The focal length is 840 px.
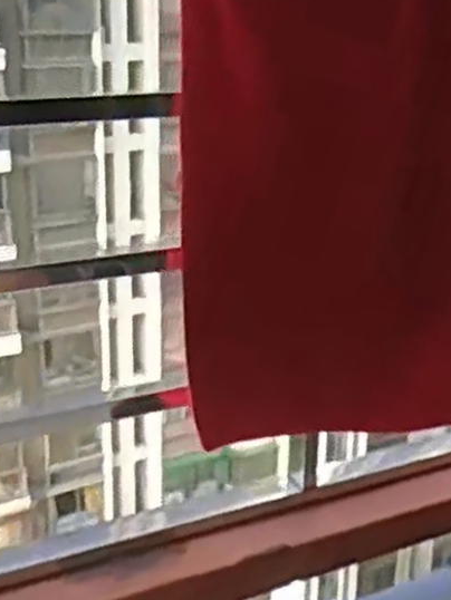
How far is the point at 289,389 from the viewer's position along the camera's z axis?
65.7 cm

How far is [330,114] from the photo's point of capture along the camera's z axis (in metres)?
0.592

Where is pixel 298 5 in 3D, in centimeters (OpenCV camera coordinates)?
(5.1, -20.5, 56.8)

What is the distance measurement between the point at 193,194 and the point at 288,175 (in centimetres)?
7.0

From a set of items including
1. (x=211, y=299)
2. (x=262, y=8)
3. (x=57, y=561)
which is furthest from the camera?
(x=57, y=561)

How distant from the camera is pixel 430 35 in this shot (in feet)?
1.891

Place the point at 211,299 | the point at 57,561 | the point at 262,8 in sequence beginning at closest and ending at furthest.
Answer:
the point at 262,8
the point at 211,299
the point at 57,561

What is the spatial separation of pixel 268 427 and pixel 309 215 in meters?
0.171

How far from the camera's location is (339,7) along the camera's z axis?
0.570m

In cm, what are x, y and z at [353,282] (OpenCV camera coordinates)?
(9.5, -1.4, 62.8)

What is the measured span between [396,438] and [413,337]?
232 millimetres

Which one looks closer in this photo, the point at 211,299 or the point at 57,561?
the point at 211,299

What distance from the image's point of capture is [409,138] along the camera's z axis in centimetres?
59.7

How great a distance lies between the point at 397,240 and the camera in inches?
24.36

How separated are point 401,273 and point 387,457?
0.877ft

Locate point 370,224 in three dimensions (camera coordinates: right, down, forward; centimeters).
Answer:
(10.6, -5.6, 61.4)

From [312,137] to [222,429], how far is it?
235 mm

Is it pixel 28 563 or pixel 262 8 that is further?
pixel 28 563

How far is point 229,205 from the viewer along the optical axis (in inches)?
23.90

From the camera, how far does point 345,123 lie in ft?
1.946

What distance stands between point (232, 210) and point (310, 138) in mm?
76

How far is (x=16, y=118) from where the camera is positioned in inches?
22.21

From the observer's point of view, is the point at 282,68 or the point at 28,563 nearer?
the point at 282,68
